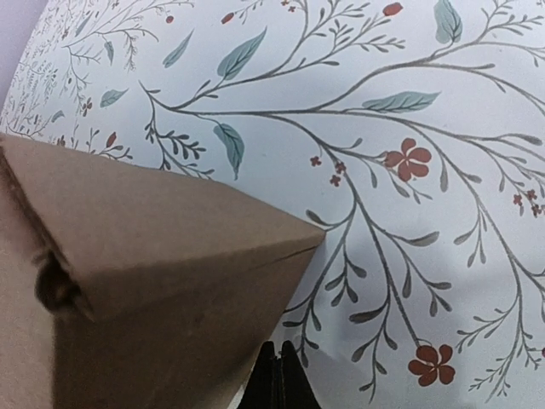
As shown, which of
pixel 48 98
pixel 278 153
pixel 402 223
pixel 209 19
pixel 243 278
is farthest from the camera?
pixel 48 98

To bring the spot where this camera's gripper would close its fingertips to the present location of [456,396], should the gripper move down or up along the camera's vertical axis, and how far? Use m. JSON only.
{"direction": "down", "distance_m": 0.018}

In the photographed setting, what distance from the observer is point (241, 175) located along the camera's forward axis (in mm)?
118

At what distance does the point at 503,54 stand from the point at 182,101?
14.7 centimetres

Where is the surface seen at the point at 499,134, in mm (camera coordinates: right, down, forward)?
(79, -24, 79)

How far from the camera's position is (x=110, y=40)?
0.180m

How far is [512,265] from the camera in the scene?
0.242ft

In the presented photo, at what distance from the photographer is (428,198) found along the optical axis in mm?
88

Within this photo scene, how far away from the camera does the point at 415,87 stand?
92 mm

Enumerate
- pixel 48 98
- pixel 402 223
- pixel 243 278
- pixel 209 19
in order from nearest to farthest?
pixel 243 278 < pixel 402 223 < pixel 209 19 < pixel 48 98

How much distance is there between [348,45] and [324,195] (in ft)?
0.205

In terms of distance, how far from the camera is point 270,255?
0.074 metres

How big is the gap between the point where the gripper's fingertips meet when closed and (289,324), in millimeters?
14

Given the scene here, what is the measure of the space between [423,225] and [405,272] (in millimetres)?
17

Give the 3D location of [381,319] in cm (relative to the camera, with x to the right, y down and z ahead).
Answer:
(3.7, 4.0, 9.1)

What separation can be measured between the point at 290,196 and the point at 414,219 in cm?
4.6

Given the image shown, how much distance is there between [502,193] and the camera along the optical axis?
77mm

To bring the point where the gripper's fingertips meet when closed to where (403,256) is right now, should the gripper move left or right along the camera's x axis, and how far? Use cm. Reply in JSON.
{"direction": "right", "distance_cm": 4.2}

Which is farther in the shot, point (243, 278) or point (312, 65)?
point (312, 65)

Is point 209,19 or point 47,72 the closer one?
point 209,19

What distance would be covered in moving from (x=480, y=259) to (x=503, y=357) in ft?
0.128

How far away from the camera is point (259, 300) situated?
0.079 meters

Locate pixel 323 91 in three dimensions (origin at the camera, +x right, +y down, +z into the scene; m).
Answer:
(0.019, -0.043, 0.107)

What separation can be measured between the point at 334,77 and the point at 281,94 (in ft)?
0.075

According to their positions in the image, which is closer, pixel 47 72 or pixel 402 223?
pixel 402 223

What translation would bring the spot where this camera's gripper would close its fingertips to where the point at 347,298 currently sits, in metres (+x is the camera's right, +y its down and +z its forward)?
(0.025, -0.019, 0.004)

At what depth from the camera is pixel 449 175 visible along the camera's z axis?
0.086m
